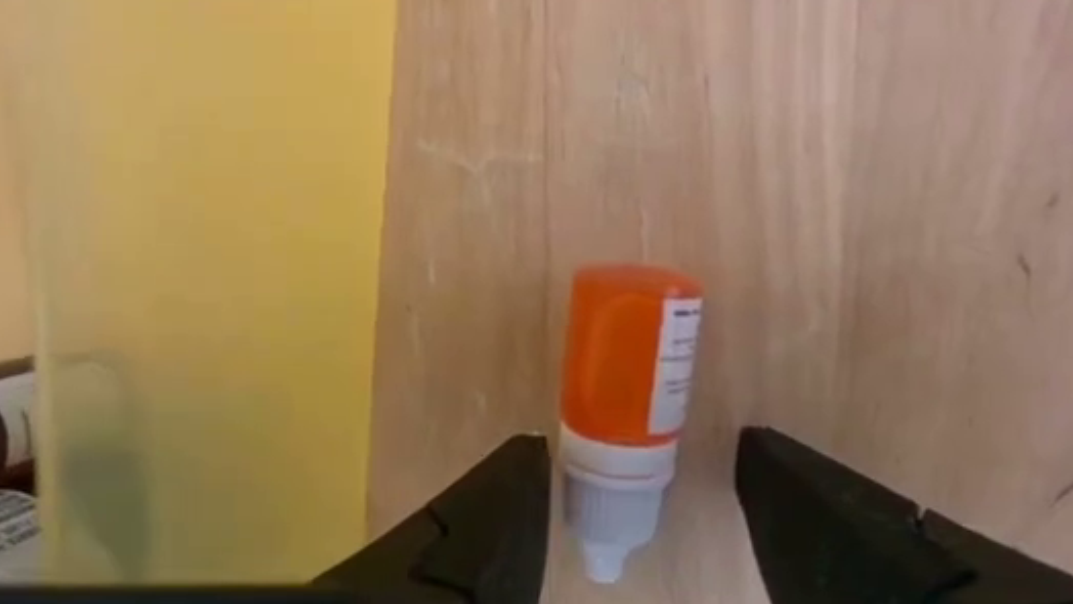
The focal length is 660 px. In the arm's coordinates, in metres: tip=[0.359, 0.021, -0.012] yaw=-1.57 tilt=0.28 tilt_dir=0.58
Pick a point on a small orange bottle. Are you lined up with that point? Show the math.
Small orange bottle: pixel (633, 385)
Where the gripper would land: (649, 448)
Gap right in the image ≈ -0.001 m
Gap up in the image ≈ 0.015 m
Image right, in the arm's axes = (cos(yaw), sin(yaw)) = (cos(-1.57), sin(-1.57)) = (0.001, -1.000)
Image up, in the arm's axes = (-sin(yaw), cos(yaw)) = (1.000, 0.001)
Move = gap right × image right + gap up × image up = -0.001 × (0.001, -1.000) + 0.015 × (1.000, 0.001) = (0.015, 0.001) m
Target = tip + move = (0.359, 0.021) + (0.015, 0.001) = (0.374, 0.022) m
Distance to move = √(0.015² + 0.001²) = 0.015 m
Lined up (within 0.02 m)? 0.015 < 0.02, so yes
